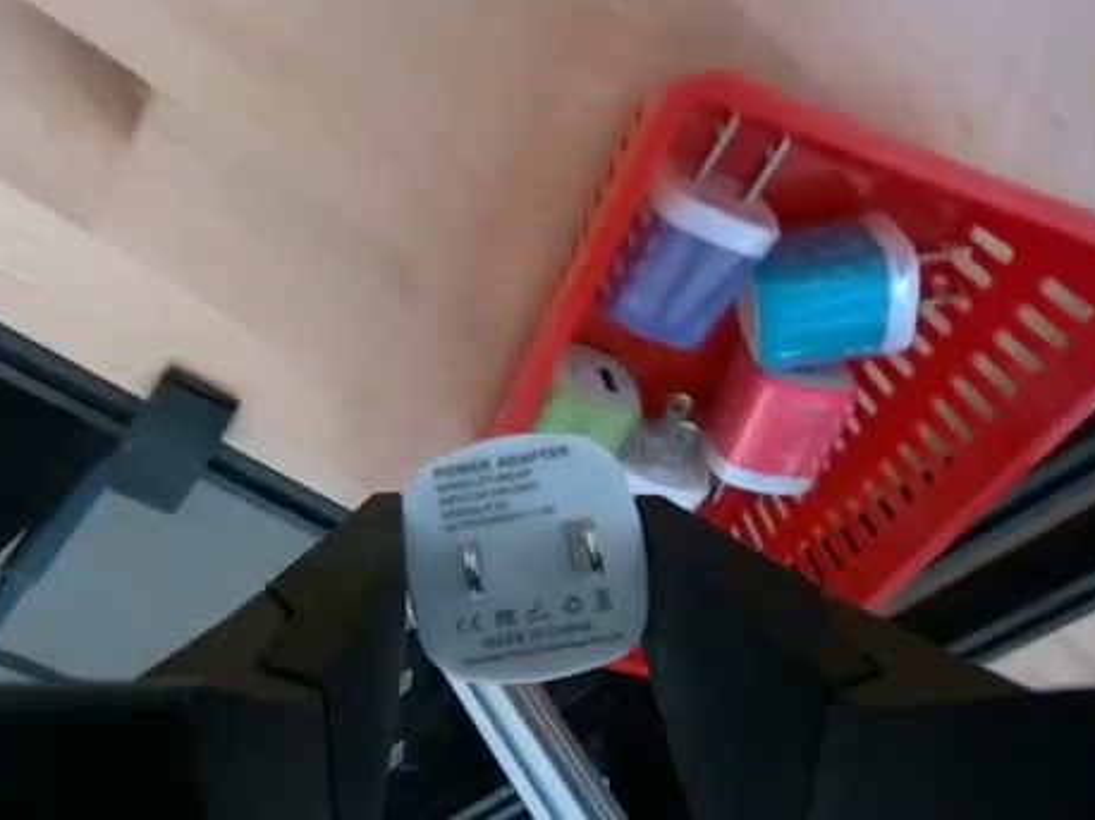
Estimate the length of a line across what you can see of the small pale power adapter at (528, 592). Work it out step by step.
Real span ≈ 3.1 cm
Edges: (511, 435), (539, 683)
Apparent span = √((539 − 511)² + (683 − 435)²) = 250 px
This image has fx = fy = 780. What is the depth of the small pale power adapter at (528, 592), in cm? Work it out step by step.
Depth = focal length × real span ÷ apparent span = 780 × 3.1 ÷ 250 = 9.7 cm
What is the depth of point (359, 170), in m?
0.195
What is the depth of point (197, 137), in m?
0.192
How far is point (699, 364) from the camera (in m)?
0.220
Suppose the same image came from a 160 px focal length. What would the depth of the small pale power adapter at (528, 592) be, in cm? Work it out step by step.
Depth = focal length × real span ÷ apparent span = 160 × 3.1 ÷ 250 = 2.0 cm
